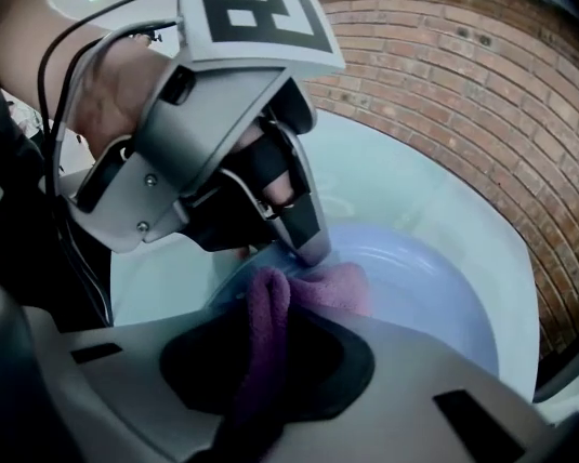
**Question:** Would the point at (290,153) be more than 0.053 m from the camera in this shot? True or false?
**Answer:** true

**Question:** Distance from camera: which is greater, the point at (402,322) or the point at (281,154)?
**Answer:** the point at (402,322)

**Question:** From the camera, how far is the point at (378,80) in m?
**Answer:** 0.425 m

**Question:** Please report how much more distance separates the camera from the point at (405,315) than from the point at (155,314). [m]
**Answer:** 0.022 m

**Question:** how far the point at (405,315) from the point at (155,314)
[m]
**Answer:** 0.211 m

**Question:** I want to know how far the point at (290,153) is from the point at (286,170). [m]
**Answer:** 0.010 m

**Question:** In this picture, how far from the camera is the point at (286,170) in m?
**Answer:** 0.090 m

